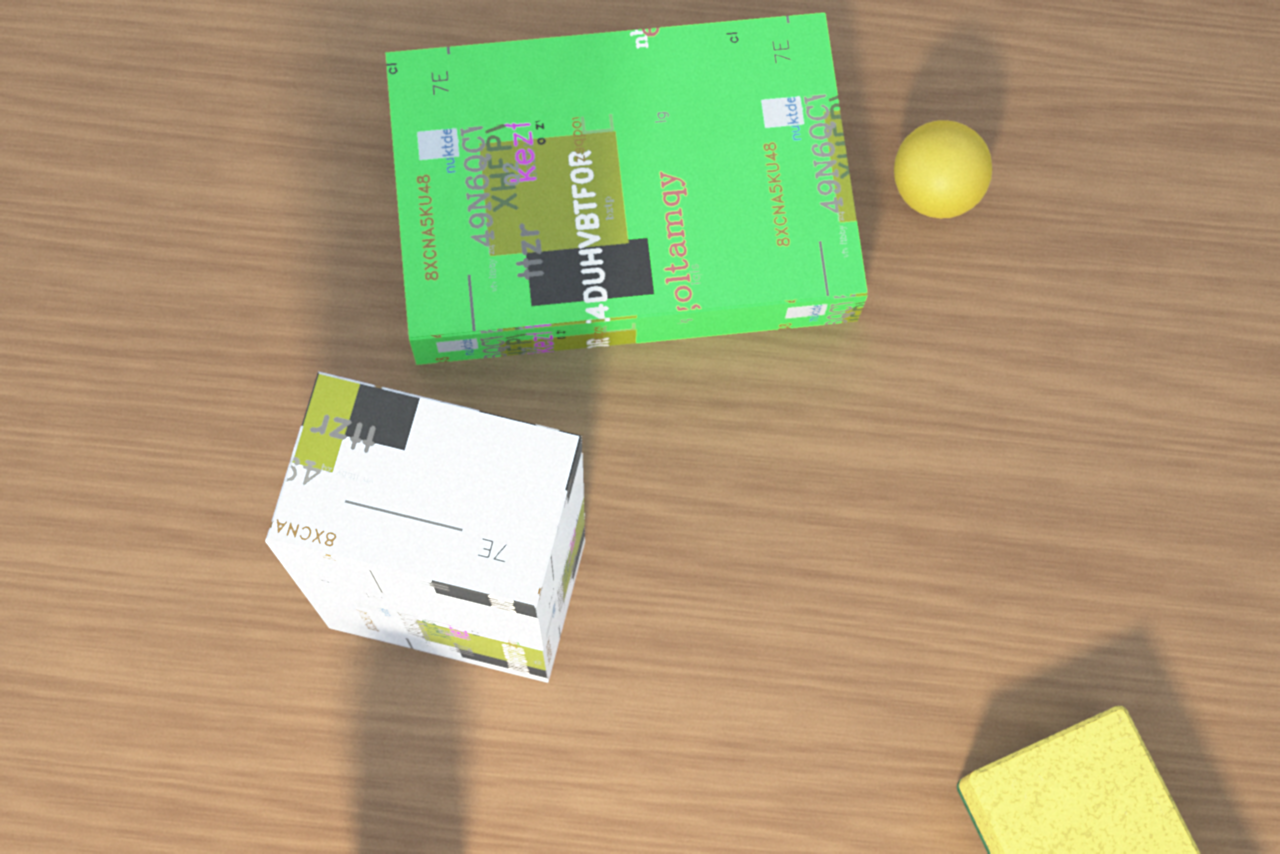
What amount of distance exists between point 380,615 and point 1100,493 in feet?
1.033

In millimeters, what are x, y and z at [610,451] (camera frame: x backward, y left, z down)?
(-849, 13, 11)

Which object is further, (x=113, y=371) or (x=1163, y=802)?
(x=113, y=371)

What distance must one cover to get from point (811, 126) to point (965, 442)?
0.502 feet

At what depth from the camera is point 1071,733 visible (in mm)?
784

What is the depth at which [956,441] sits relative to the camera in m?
0.853

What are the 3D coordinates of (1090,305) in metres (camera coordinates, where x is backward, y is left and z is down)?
(-0.872, -0.200, -0.054)

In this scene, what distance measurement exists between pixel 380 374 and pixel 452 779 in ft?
0.585

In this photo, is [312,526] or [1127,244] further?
[1127,244]

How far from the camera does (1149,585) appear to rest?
837 mm

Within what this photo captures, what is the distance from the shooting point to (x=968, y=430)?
854 mm

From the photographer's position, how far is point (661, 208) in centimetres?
84.4

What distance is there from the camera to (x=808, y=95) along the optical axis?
86.0 centimetres

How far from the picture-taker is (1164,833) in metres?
0.773

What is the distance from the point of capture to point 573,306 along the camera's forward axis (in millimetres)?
830

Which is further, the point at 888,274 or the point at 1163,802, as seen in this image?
the point at 888,274

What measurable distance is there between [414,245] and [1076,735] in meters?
0.341
